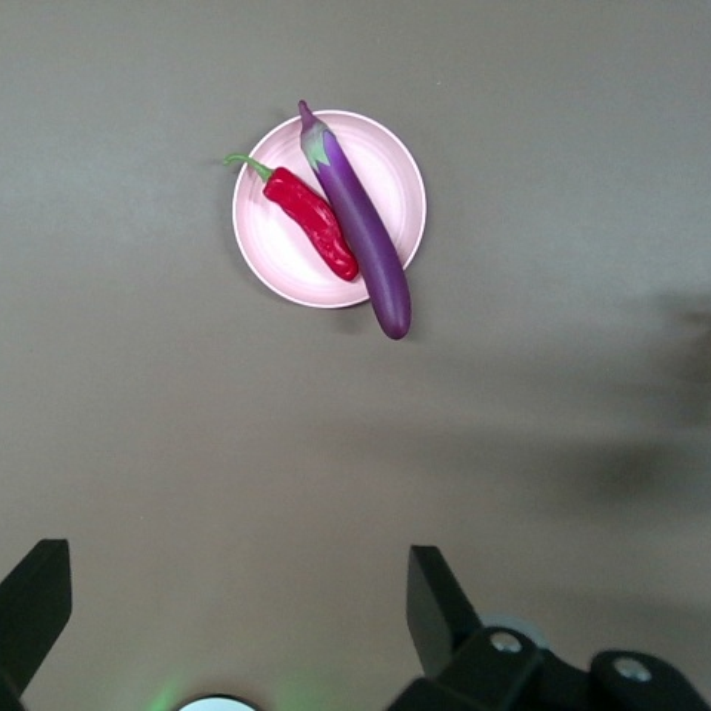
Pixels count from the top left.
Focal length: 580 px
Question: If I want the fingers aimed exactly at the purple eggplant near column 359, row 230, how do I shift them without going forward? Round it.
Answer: 0.09 m to the right / 0.15 m up

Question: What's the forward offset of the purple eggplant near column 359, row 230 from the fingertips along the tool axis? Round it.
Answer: 0.41 m

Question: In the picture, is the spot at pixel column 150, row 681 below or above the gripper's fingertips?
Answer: below

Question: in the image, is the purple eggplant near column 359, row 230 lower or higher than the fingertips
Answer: higher

